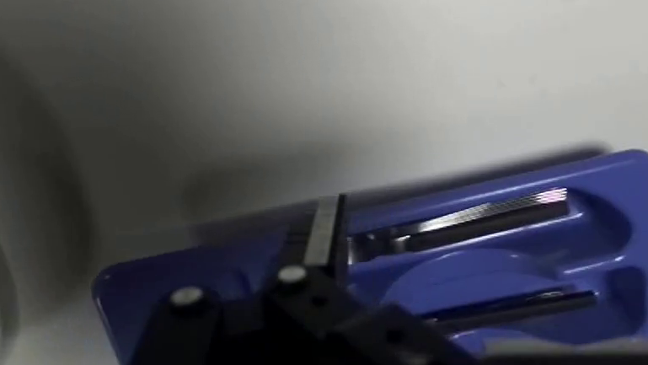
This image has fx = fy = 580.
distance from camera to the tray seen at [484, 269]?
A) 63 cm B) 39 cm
B
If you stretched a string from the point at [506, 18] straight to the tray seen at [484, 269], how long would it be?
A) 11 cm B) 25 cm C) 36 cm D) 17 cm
D
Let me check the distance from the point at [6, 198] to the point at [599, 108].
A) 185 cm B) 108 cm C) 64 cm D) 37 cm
D
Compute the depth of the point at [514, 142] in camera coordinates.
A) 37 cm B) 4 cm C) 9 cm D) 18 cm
A
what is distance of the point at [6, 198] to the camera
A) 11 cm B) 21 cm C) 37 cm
C
